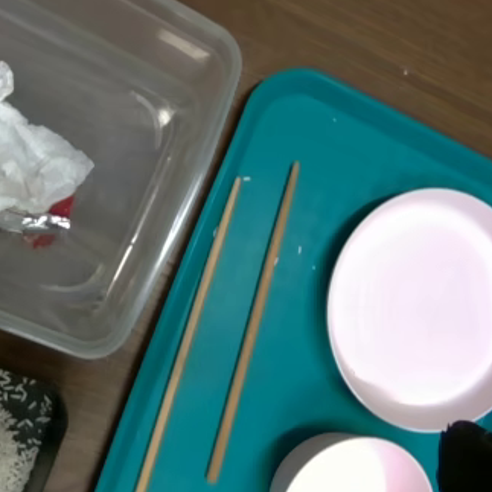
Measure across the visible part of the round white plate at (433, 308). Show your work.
Actual size: about 18.6 cm
Opposite edges: (432, 189), (432, 430)
Apparent size = 430 - 189 = 241 px
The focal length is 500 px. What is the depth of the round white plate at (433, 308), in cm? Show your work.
Depth = focal length * actual size / apparent size = 500 * 18.6 / 241 = 38.6 cm
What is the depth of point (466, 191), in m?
0.408
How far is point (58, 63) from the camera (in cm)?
33.4
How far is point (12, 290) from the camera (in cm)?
32.6
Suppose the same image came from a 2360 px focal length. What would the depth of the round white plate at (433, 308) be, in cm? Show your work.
Depth = focal length * actual size / apparent size = 2360 * 18.6 / 241 = 182.1 cm
